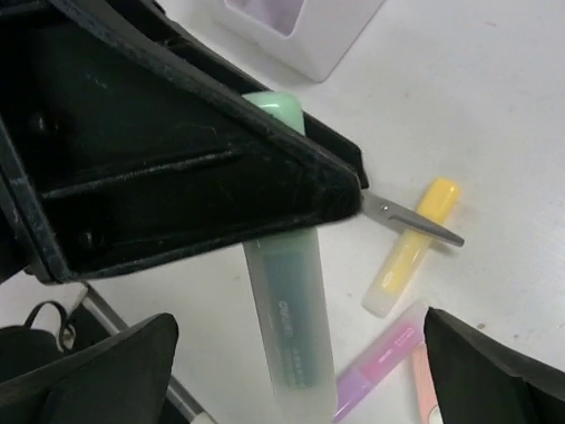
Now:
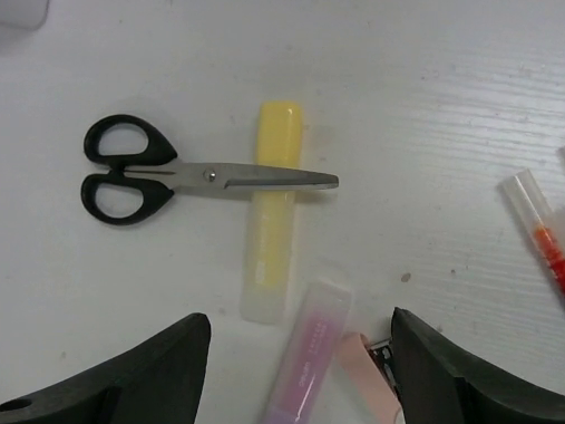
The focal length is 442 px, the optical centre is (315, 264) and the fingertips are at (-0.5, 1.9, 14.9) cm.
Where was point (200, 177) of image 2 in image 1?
[376, 206]
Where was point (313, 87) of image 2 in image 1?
[474, 180]
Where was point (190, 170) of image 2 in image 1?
[372, 199]
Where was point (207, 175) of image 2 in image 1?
[382, 207]
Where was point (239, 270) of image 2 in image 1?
[373, 273]
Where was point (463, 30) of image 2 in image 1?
out of view
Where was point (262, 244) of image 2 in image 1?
[396, 262]
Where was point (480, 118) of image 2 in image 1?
out of view
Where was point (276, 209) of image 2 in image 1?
[416, 244]
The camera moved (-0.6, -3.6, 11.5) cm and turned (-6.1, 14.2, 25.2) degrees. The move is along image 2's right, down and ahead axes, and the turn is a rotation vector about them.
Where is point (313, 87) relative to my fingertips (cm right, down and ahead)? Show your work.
Match in image 1: (474, 180)
Lens distortion: small
With the camera's turn undone = (474, 180) rotated by (6.1, -14.2, -25.2) degrees = (305, 100)
Parallax in y = 100 − 87 = 13 px
Pixels from centre = 100 − 264 = -164 px
Depth = (focal length × move down − pixels from centre × move ahead) / parallax = (442 × (-3.6) − (-164) × 11.5) / 13 = (-1591.2 − (-1886)) / 13 = 294.8 / 13 = 22.7 cm
Right of the camera = (x − centre x) × depth / focal length = (313 − 315) × 22.7 / 442 = -0.1 cm
Down from the camera = (y − centre y) × depth / focal length = (87 − 264) × 22.7 / 442 = -9.1 cm
Offset = (right, down, depth) − fingertips = (-0.1, -9.1, 22.7) − (-0.5, 1.9, 14.9) = (0.4, -11.0, 7.8) cm
Would closing now pinch that exact spot? no
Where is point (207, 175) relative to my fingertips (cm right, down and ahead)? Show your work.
Match in image 1: (382, 207)
Lens distortion: small
With the camera's turn undone = (382, 207) rotated by (6.1, -14.2, -25.2) degrees = (234, 160)
Parallax in x = 234 − 207 = 27 px
Pixels from centre = 234 − 315 = -81 px
Depth = (focal length × move right − pixels from centre × move ahead) / parallax = (442 × (-0.6) − (-81) × 11.5) / 27 = (-265.2 − (-931.5)) / 27 = 666.3 / 27 = 24.7 cm
Right of the camera = (x − centre x) × depth / focal length = (207 − 315) × 24.7 / 442 = -6.0 cm
Down from the camera = (y − centre y) × depth / focal length = (175 − 264) × 24.7 / 442 = -5.0 cm
Offset = (right, down, depth) − fingertips = (-6.0, -5.0, 24.7) − (-0.5, 1.9, 14.9) = (-5.5, -6.9, 9.8) cm
Would closing now pinch that exact spot? no
